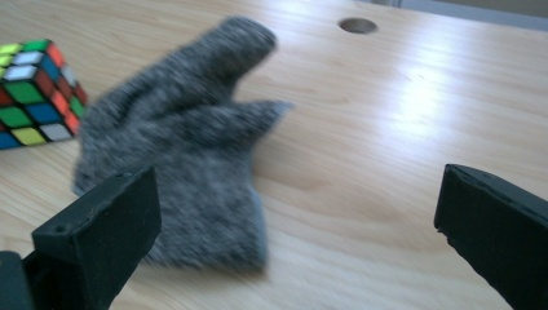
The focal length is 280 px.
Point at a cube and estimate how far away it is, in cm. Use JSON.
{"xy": [35, 91], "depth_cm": 19.1}
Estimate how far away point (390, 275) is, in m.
0.153
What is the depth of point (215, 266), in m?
0.157
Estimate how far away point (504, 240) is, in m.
0.066
